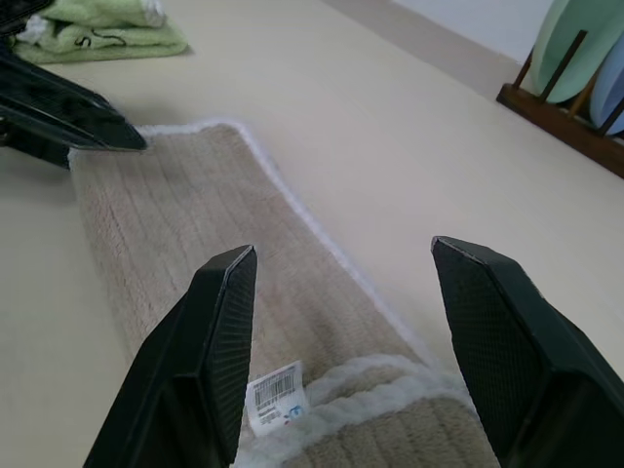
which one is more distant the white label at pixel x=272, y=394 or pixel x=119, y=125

pixel x=119, y=125

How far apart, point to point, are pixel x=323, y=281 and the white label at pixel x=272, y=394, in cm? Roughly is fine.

around 6 centimetres

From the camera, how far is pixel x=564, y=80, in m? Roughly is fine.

around 0.40 metres

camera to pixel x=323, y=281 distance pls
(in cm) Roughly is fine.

around 20 centimetres

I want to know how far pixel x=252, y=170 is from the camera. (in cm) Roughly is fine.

around 26 centimetres

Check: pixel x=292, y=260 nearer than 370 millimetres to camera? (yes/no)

yes

